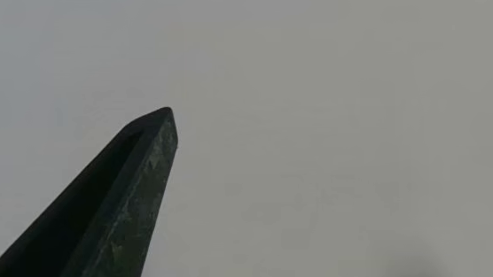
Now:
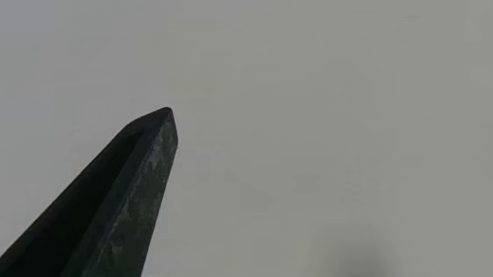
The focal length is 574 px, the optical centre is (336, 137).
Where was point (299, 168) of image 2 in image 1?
[318, 182]
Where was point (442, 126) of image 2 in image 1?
[454, 114]
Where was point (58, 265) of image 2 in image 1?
on the gripper
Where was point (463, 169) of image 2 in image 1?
[480, 154]
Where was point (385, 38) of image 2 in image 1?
[384, 36]
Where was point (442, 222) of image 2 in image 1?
[466, 211]
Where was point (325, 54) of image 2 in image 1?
[328, 63]
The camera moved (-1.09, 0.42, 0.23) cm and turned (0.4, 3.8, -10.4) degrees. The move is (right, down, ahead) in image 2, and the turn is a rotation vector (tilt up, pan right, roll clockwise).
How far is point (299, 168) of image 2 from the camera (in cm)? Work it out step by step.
Match in image 1: (318, 182)
Lens distortion: small
Corrected for the turn = (318, 182) rotated by (-0.4, -3.8, 10.4) degrees = (272, 179)
Parallax in x = 272 - 299 = -27 px
Pixels from centre = 272 - 336 = -64 px
Depth = (focal length · move right - pixels from centre · move ahead) / parallax = (574 · (-1.09) - (-64) · 0.23) / (-27) = (-625.66 - (-14.72)) / (-27) = -610.94 / (-27) = 22.6 cm
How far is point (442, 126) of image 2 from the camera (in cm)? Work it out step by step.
Match in image 1: (454, 114)
Lens distortion: small
Corrected for the turn = (454, 114) rotated by (-0.4, -3.8, 10.4) degrees = (417, 136)
Parallax in x = 417 - 442 = -25 px
Pixels from centre = 417 - 336 = 81 px
Depth = (focal length · move right - pixels from centre · move ahead) / parallax = (574 · (-1.09) - 81 · 0.23) / (-25) = (-625.66 - 18.63) / (-25) = -644.29 / (-25) = 25.8 cm
